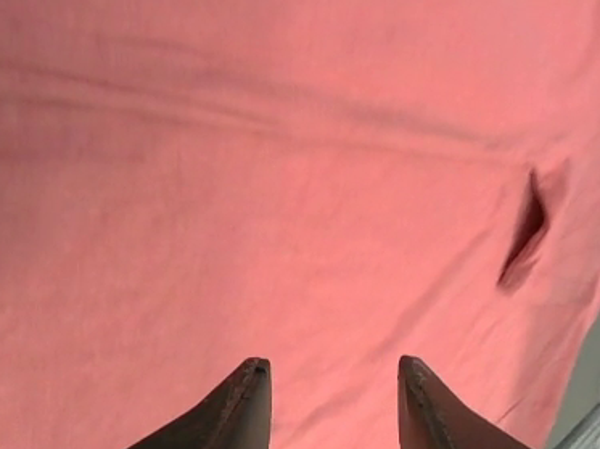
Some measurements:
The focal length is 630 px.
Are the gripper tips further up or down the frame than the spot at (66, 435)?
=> up
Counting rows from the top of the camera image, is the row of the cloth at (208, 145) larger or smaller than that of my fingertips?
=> smaller
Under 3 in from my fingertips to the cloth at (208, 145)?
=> no
